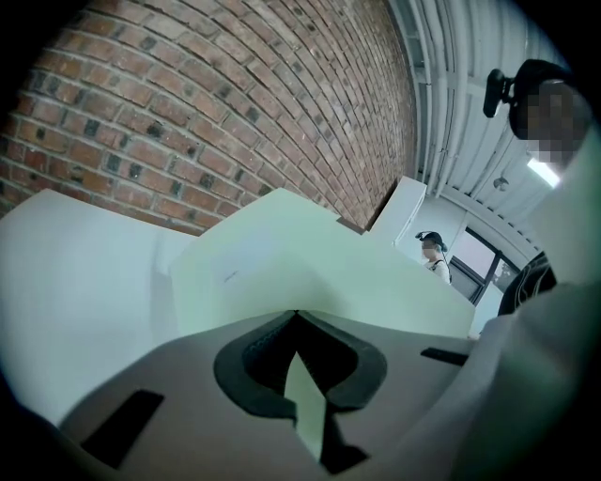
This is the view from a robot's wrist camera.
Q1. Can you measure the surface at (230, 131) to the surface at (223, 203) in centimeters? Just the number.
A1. 22.0

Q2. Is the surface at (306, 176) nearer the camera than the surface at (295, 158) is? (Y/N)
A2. N

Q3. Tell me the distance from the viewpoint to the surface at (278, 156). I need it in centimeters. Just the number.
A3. 44.7

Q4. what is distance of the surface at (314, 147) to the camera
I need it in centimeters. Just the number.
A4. 51.2

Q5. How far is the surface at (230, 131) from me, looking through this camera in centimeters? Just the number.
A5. 31.3

